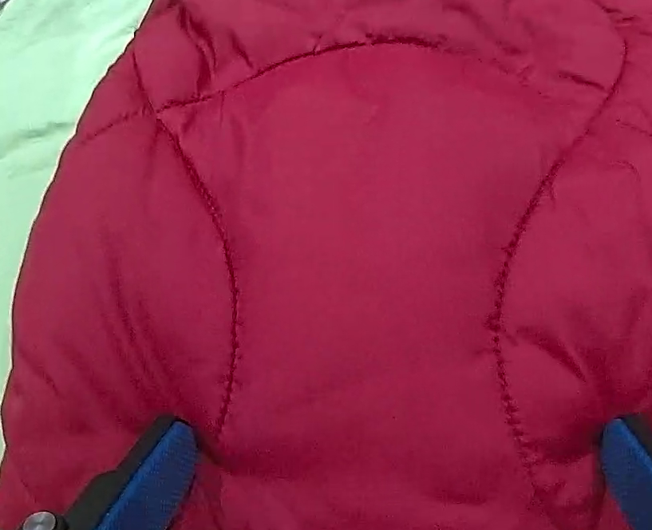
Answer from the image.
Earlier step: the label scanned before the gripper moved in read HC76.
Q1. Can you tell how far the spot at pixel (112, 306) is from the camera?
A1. 12.1 cm

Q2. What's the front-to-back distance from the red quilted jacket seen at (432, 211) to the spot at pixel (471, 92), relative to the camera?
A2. 2.4 cm

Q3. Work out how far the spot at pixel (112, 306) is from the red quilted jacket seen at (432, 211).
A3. 8.5 cm

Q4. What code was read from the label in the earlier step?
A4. HC76

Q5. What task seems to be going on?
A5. Handling a padded fabric item

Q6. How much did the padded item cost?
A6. The photo can't tell us its price.

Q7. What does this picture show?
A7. A close view of dark red, padded fabric with curved stitched seams, lying on a pale green surface, with two blue-and-black gripper fingers at the bottom edge.

